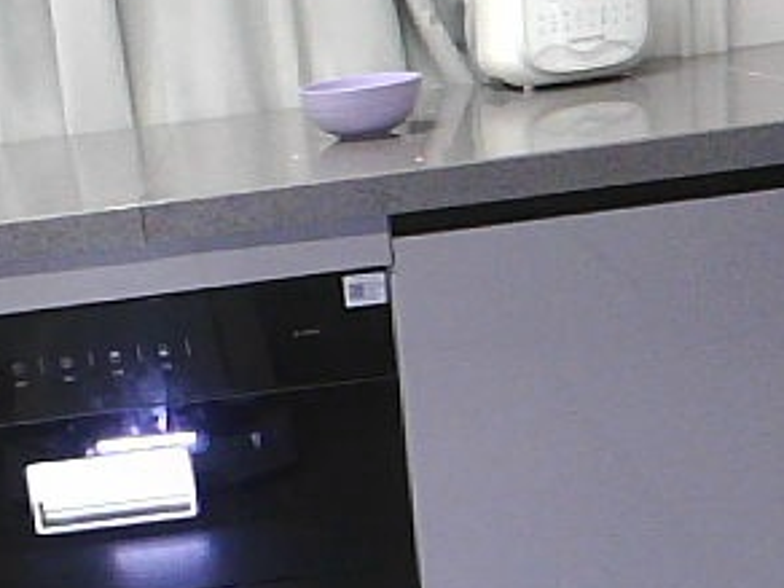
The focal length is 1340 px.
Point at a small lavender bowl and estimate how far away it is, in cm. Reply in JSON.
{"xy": [369, 106], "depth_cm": 140.1}
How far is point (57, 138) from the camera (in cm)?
179.9
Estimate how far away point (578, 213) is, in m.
1.25
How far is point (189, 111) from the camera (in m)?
1.84
